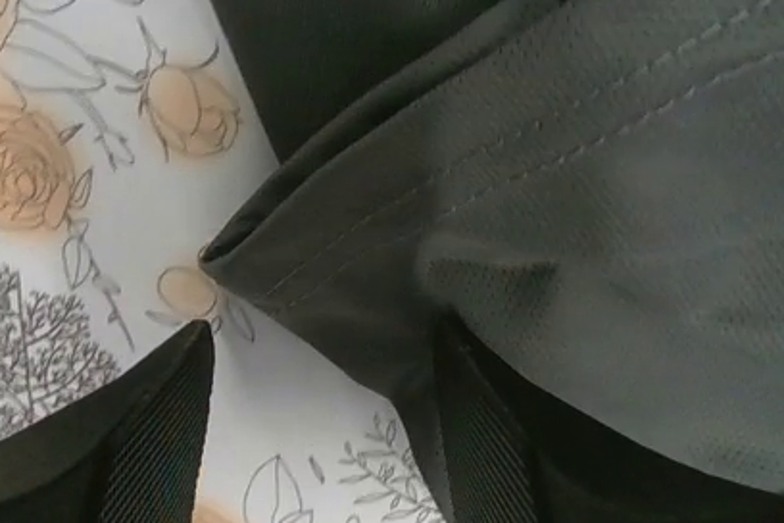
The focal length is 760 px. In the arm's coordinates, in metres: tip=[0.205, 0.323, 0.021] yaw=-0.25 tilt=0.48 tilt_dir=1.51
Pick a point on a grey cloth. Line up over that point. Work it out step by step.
Grey cloth: pixel (663, 183)
Where the gripper would land: (322, 336)
Error right in the picture ~ 0.054 m
Error up in the picture ~ 0.039 m
Picture right, in the arm's axes = (cos(yaw), sin(yaw)) = (cos(-0.25), sin(-0.25)) = (0.969, -0.247)
Picture up, in the arm's axes = (-sin(yaw), cos(yaw)) = (0.247, 0.969)
Move = error right * picture right + error up * picture up = 0.054 * (0.969, -0.247) + 0.039 * (0.247, 0.969) = (0.062, 0.024) m
Goal = tip + move = (0.205, 0.323) + (0.062, 0.024) = (0.267, 0.347) m
Length of the move = sqrt(0.062**2 + 0.024**2) = 0.066 m
Lined up before the move (within 0.02 m)? 0.066 >= 0.02, so no
